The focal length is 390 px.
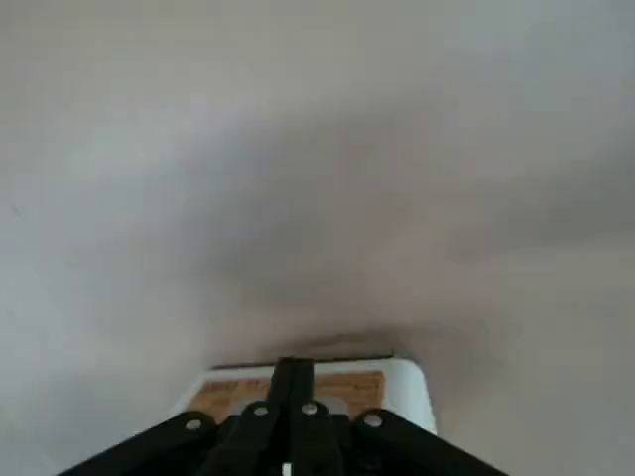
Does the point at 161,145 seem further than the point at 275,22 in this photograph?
Yes

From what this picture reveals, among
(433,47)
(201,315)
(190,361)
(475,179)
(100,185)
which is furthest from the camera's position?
(190,361)

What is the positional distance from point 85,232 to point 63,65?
129 millimetres

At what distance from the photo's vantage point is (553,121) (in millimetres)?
209

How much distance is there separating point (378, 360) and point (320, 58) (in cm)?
21.3

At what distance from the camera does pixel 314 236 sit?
0.896 ft

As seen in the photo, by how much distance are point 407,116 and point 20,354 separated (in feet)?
1.492

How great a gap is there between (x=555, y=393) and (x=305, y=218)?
0.220 metres

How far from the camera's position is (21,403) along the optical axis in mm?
436

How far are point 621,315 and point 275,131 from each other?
0.250 meters

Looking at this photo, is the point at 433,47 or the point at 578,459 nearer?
the point at 433,47

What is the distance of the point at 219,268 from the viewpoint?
0.993 feet

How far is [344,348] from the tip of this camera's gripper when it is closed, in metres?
0.155

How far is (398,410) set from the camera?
0.241 metres

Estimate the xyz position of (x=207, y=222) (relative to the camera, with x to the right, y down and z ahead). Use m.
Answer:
(-0.084, -0.013, 0.289)

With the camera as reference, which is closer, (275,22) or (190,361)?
(275,22)

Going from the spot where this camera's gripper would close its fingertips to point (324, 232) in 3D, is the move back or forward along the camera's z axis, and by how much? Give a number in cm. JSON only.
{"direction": "forward", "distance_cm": 11.4}

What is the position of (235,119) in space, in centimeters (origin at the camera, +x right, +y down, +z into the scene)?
(-5.5, -7.9, 25.2)

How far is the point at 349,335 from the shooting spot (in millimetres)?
299

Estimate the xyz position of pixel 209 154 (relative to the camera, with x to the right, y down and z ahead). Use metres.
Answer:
(-0.076, -0.060, 0.267)

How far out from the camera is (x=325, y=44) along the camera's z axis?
222mm

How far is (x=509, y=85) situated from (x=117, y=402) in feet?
1.462

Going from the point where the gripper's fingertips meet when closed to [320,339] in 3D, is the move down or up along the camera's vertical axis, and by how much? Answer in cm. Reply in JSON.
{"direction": "down", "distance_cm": 2.5}

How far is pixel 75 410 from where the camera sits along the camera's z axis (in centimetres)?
41.8

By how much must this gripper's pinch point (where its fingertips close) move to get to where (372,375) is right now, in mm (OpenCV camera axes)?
(47, 42, 117)

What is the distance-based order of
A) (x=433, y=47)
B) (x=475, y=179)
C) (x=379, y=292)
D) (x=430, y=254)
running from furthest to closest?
(x=379, y=292) → (x=430, y=254) → (x=475, y=179) → (x=433, y=47)

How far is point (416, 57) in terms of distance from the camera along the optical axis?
0.699ft
